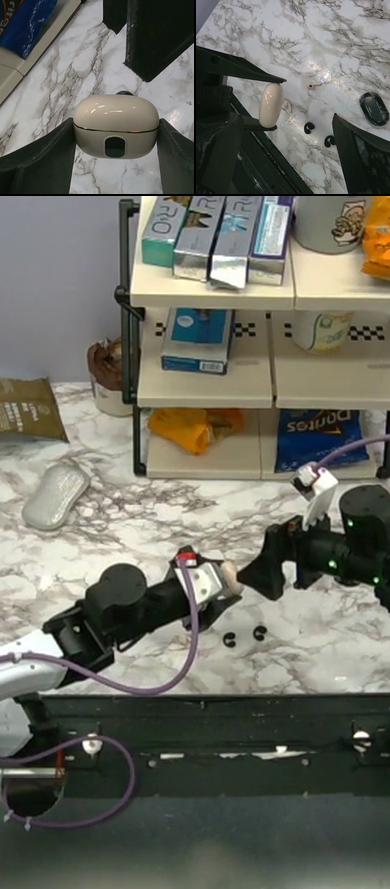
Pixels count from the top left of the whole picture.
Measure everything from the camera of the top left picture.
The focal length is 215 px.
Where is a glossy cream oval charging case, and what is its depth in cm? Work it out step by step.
Pixel: (115, 114)
Edge pixels: (73, 126), (158, 126)
Apparent size = 158 - 73 = 85 px
Actual size ≈ 5.1 cm
Distance from the camera = focal length · actual size / apparent size = 215 · 5.1 / 85 = 12.9 cm
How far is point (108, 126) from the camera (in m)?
0.123
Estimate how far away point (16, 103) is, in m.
0.409
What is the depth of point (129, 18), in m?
0.082
